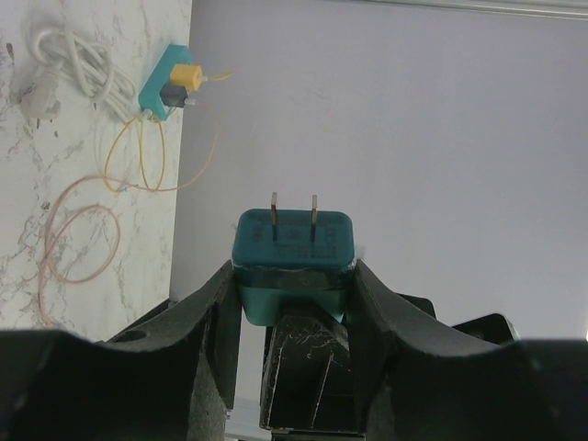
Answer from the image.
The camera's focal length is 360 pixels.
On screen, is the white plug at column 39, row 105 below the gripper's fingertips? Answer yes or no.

No.

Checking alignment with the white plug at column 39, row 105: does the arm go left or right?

Left.

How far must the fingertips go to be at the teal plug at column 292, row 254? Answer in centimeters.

3.1 centimeters.

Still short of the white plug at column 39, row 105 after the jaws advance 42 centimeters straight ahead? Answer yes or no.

No.

